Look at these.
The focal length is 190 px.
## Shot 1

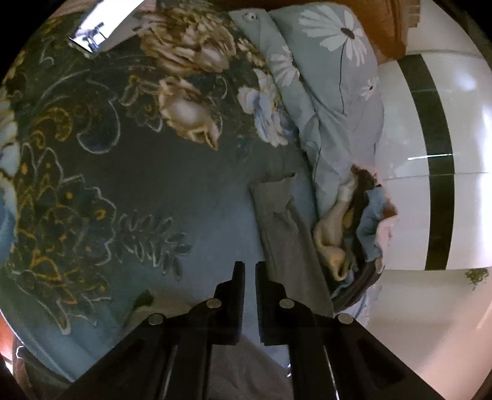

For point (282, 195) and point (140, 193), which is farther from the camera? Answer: Point (282, 195)
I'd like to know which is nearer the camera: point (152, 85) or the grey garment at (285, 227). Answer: Point (152, 85)
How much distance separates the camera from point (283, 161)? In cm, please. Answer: About 38.5cm
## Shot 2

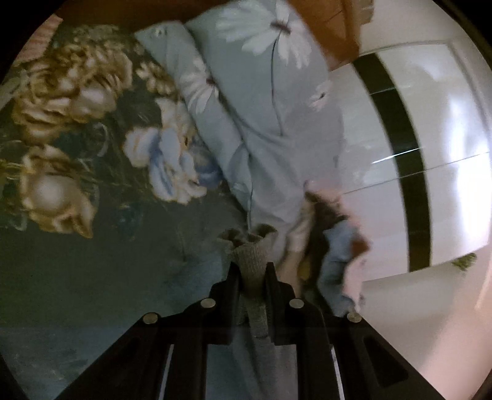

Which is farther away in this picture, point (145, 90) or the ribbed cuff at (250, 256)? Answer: Point (145, 90)
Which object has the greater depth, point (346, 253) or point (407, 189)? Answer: Point (407, 189)
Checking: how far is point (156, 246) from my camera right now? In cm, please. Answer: About 21.5cm
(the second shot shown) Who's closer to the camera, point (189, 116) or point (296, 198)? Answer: Point (189, 116)
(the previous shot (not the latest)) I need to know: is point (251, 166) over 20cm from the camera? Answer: Yes
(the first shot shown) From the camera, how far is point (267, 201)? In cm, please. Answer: About 31.1cm
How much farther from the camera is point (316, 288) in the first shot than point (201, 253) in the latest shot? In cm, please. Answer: 16.8cm
